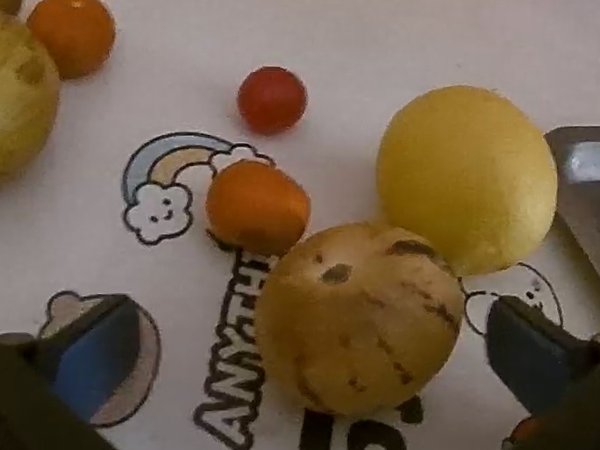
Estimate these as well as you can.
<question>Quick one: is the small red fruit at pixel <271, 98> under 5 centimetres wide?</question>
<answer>yes</answer>
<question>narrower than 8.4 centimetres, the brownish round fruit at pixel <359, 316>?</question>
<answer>yes</answer>
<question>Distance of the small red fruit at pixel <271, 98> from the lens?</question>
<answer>Close to 22.3 centimetres.</answer>
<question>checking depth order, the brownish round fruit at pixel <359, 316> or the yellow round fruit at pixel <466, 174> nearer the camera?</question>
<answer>The nearer one is the brownish round fruit.</answer>
